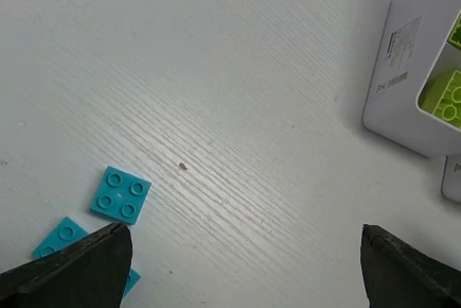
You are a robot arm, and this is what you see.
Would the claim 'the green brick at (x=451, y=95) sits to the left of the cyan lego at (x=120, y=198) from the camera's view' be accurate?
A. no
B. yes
A
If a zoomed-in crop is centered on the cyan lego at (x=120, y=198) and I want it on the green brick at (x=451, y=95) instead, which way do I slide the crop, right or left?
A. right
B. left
A
